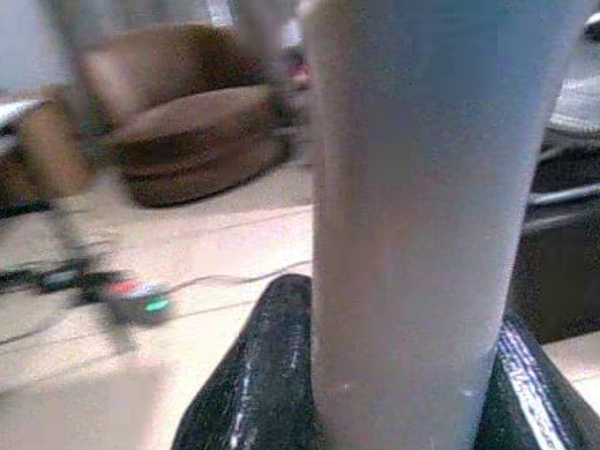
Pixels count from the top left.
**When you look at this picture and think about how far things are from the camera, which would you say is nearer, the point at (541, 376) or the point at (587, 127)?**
the point at (541, 376)

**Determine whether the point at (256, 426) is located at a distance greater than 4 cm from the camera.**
yes

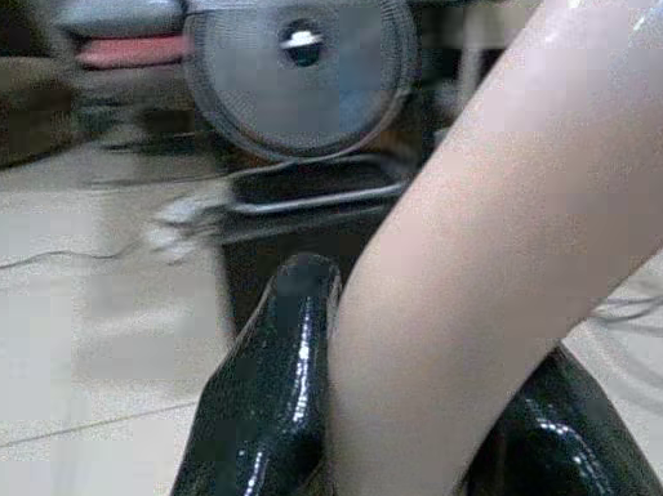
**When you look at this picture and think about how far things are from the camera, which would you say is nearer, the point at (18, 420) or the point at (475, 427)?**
the point at (475, 427)

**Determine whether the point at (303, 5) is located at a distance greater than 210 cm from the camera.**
no

